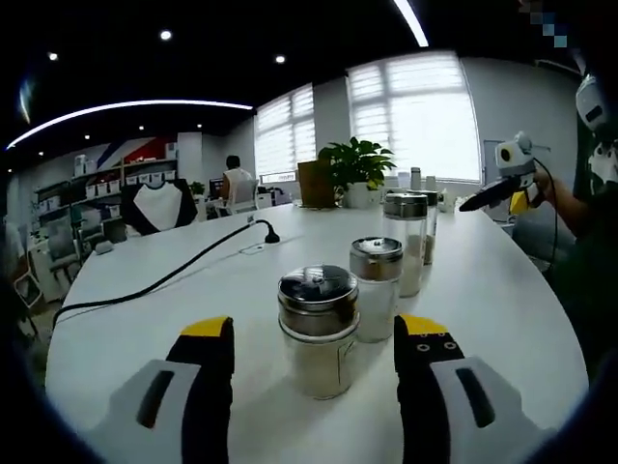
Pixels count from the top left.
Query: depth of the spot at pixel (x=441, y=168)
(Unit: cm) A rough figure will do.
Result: 200 cm
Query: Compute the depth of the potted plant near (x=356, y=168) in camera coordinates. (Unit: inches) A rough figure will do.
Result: 37 in
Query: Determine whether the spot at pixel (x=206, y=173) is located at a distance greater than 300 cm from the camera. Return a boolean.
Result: true
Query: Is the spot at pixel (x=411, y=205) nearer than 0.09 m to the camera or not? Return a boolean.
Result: false
